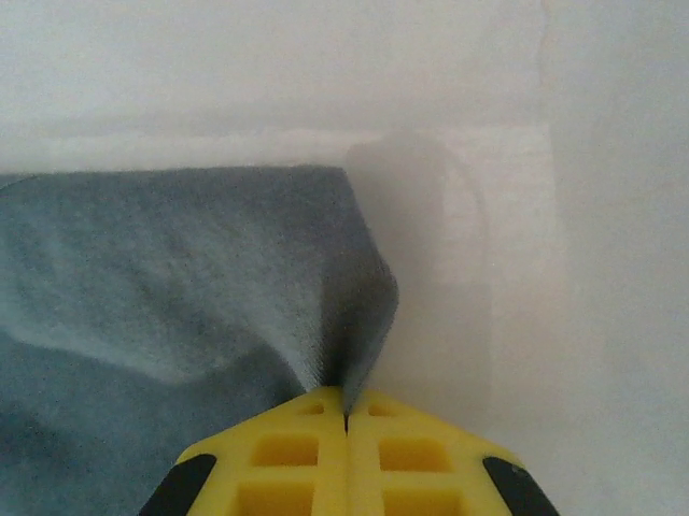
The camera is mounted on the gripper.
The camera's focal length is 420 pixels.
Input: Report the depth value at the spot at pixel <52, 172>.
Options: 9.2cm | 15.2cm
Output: 9.2cm
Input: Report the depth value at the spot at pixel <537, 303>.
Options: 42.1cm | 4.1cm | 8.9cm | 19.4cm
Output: 8.9cm
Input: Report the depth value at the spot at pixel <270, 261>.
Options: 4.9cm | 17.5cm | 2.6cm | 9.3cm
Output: 9.3cm
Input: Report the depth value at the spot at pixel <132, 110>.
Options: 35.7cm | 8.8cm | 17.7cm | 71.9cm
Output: 8.8cm
